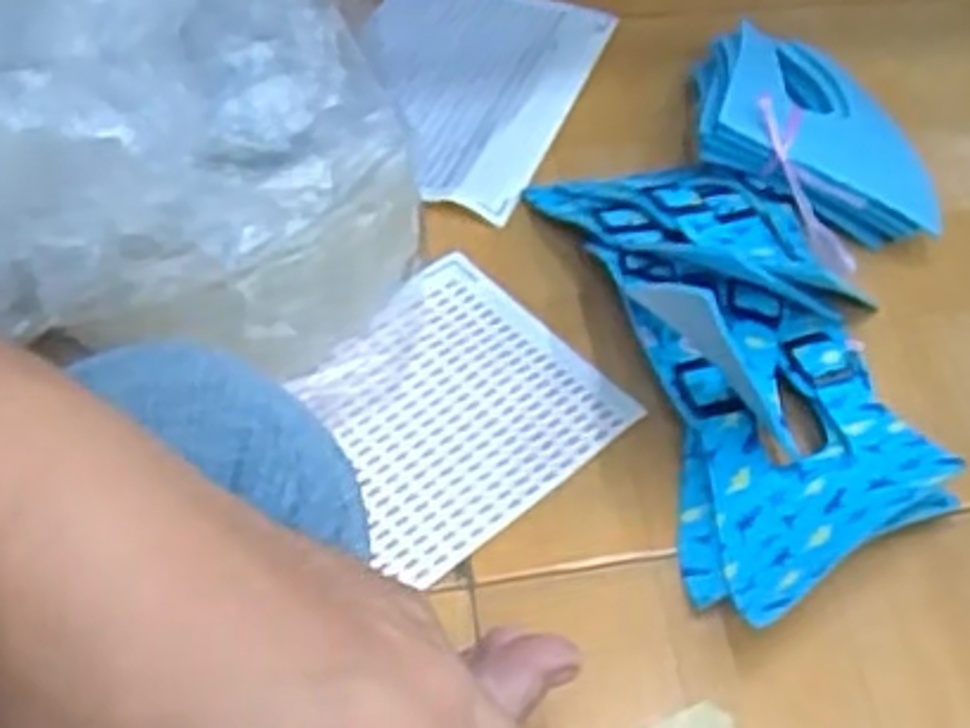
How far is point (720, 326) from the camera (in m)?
0.691
